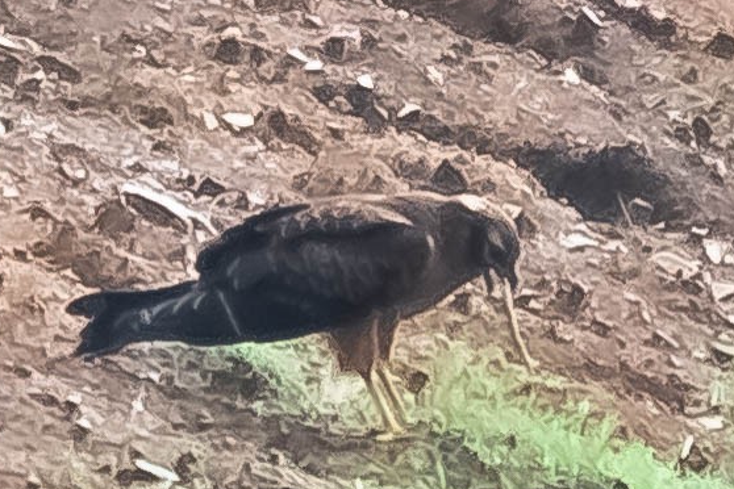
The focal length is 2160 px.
> How far is the dark brown bird of prey at (x=324, y=283) from me, looking through this camera?
[1] 1.33 meters
[2] 2.70 meters
[2]
> Tell me the distance from the camera to the spot at pixel (x=496, y=161).
[1] 2.07 meters
[2] 3.02 meters
[2]
> Give me the depth of the spot at pixel (x=195, y=189).
[1] 0.67 meters
[2] 2.91 meters
[3] 1.40 meters
[4] 0.32 meters
[2]
> What is the distance between the dark brown bird of prey at (x=324, y=283) and the spot at pixel (x=496, y=161), measured point to point?
[1] 0.21 meters
[2] 0.43 meters
[2]
> Can you measure the spot at pixel (x=195, y=189) to the spot at pixel (x=286, y=333)?
[1] 0.47 meters
[2] 0.30 meters
[3] 0.72 meters
[4] 1.12 meters
[2]
> Give the depth of the spot at pixel (x=347, y=370) relative to the camera.
[1] 2.77 meters
[2] 10.46 meters
[3] 5.39 meters
[4] 1.43 meters
[1]
> Would you say the spot at pixel (x=286, y=333) lies more than 4.5 meters from where the camera is?
[1] No
[2] Yes
[1]
